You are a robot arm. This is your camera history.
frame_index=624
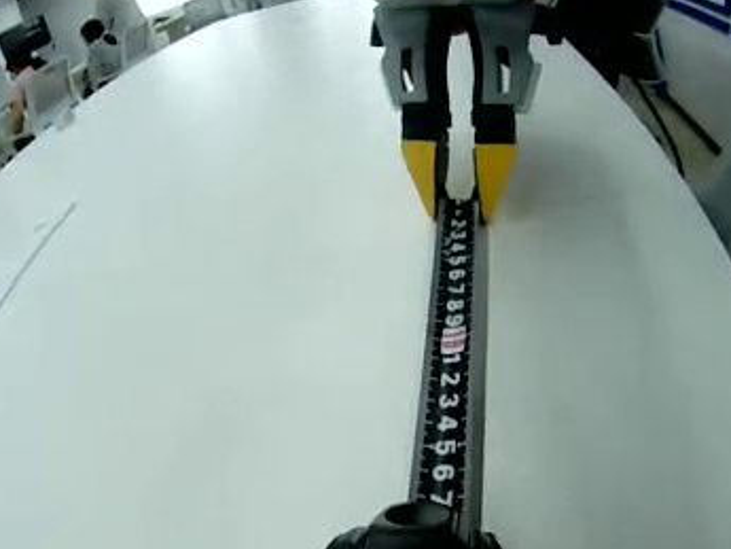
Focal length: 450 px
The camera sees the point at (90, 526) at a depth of 15.7cm.
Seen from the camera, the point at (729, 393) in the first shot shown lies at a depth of 15.1cm.
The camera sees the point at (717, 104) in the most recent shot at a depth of 141.0cm.
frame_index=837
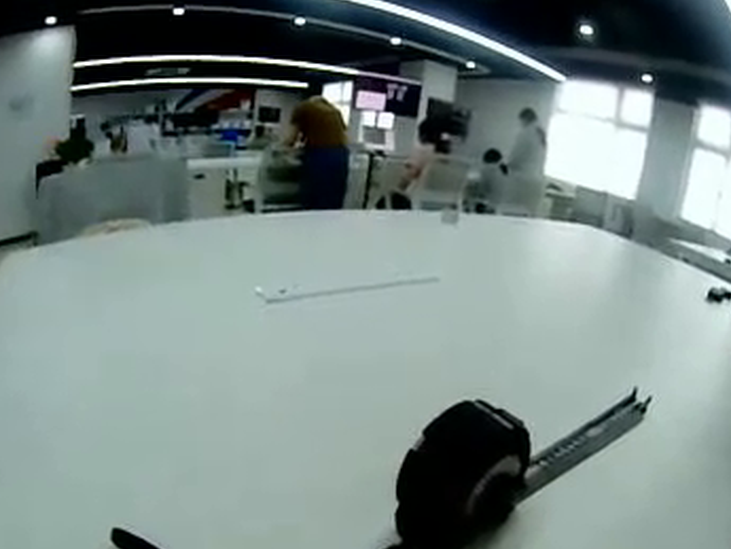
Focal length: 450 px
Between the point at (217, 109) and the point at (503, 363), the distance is 644.0cm.
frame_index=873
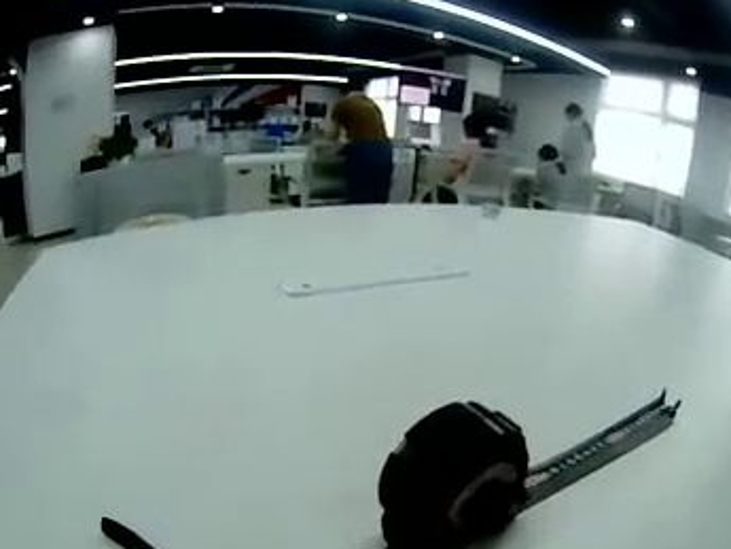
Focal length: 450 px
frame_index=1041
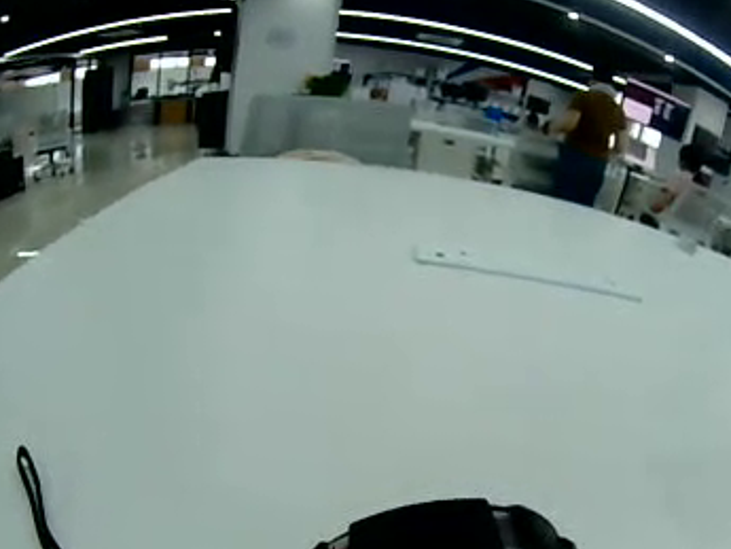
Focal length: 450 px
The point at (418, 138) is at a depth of 301.6cm.
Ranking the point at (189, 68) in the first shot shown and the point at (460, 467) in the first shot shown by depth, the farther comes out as the point at (189, 68) in the first shot shown.
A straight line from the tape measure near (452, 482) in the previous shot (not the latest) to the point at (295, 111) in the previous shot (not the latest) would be 631.3cm long.
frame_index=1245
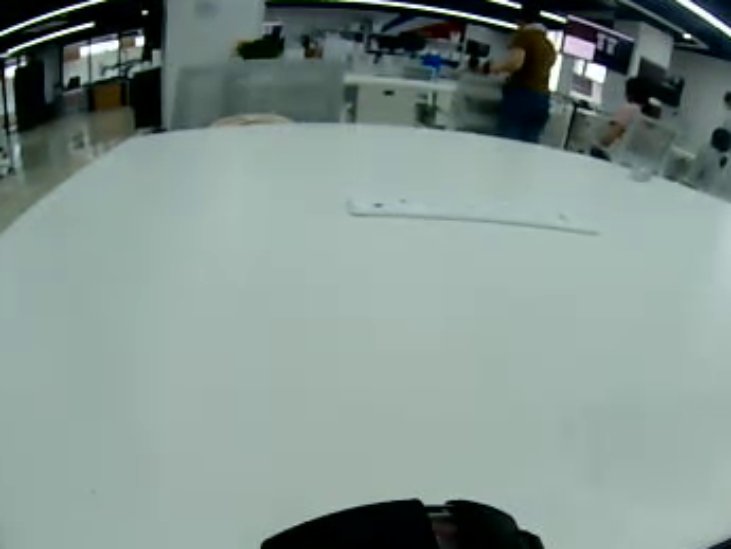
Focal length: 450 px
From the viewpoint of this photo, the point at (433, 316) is 29.6cm away.
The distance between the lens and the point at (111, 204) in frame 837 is 108.0cm.
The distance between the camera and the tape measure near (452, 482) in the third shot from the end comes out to 19.2cm.
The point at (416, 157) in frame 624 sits 25.3cm from the camera.
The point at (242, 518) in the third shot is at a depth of 23.9cm.
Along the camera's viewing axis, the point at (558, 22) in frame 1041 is 487.3cm out.
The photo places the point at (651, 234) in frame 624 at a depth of 23.6cm.
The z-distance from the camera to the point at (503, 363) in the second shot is 48.0cm.
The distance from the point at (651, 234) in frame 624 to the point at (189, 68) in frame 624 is 91.1cm.
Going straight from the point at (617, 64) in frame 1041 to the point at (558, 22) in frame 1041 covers 118.0cm.
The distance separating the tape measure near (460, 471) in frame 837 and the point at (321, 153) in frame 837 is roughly 294.3cm.
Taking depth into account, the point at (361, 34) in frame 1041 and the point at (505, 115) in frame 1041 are 225.8cm apart.
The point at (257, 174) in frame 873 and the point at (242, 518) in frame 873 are 310.2cm apart.
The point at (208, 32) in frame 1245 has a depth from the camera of 453.5cm.
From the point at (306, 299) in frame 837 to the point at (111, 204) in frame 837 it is 80.7cm.
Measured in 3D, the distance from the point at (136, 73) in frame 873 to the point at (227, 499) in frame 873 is 664.1cm.
